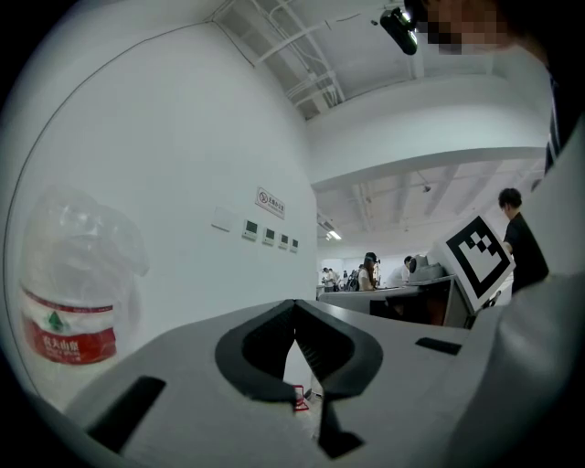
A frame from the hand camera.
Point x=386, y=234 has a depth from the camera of 465 cm.
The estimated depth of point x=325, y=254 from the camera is 527 cm.
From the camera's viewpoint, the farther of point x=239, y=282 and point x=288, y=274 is point x=288, y=274.
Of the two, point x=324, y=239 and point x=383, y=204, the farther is point x=324, y=239.
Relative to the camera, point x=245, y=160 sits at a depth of 69 cm.
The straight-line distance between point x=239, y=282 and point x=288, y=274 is 38 cm.
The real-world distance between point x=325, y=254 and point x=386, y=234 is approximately 246 cm.
